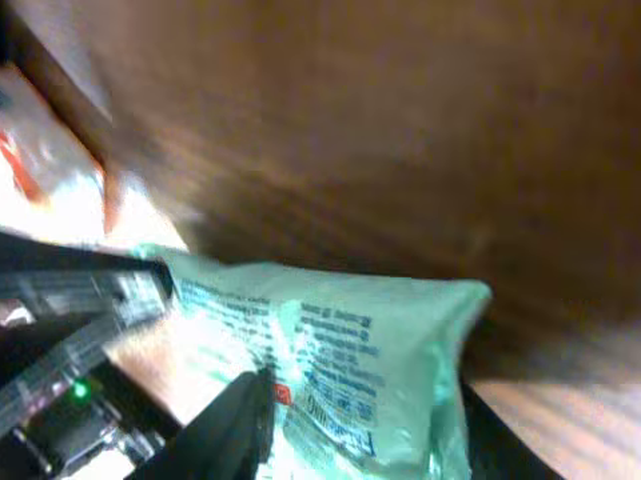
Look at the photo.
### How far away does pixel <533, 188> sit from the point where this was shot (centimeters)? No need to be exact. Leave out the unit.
6

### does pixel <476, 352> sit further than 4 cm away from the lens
Yes

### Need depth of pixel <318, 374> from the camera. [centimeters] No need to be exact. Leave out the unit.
9

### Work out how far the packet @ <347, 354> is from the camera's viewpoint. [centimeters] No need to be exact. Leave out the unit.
8

